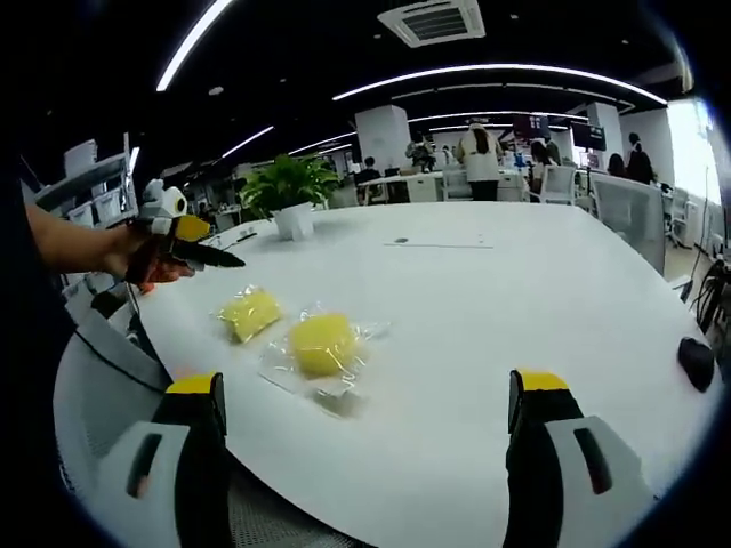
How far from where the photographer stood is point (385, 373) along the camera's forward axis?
0.246 meters

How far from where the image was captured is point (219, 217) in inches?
198.51

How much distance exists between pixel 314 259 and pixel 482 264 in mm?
421

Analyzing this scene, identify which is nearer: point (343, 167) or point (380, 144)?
point (380, 144)

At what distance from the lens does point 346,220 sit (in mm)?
1037

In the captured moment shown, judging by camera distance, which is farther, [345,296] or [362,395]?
[345,296]

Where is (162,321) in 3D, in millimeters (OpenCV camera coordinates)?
(-527, 133, 445)

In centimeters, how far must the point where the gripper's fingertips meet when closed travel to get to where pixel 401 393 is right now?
11.5

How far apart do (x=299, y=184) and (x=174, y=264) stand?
612 mm

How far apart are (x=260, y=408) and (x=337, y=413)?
9.0 centimetres

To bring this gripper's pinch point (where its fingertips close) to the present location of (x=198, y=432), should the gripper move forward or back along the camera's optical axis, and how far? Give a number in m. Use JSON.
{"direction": "back", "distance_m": 0.075}

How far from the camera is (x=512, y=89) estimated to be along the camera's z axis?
3.435 meters

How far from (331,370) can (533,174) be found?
2.839 m

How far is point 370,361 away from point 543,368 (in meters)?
0.199

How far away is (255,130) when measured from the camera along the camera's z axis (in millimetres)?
4361

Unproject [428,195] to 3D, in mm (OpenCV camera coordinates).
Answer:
(809, -977, 2998)

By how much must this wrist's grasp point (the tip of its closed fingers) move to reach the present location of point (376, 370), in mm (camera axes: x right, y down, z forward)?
(-1, 57, 125)

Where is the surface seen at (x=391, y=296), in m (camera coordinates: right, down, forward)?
(0.040, 0.043, 0.397)

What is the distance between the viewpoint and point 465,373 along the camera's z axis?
22.0 cm

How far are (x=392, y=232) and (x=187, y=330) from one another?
627 millimetres

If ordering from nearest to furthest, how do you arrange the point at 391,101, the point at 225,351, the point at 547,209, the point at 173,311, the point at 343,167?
the point at 225,351
the point at 173,311
the point at 547,209
the point at 391,101
the point at 343,167

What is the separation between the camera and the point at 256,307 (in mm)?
356

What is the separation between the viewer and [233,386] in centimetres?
24.9

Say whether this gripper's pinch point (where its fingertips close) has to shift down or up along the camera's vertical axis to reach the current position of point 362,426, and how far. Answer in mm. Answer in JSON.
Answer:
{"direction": "down", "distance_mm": 89}

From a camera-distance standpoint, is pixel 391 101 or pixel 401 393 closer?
pixel 401 393

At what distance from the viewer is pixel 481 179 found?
224.8 centimetres

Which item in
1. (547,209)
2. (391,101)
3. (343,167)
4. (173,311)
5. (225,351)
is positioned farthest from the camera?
(343,167)
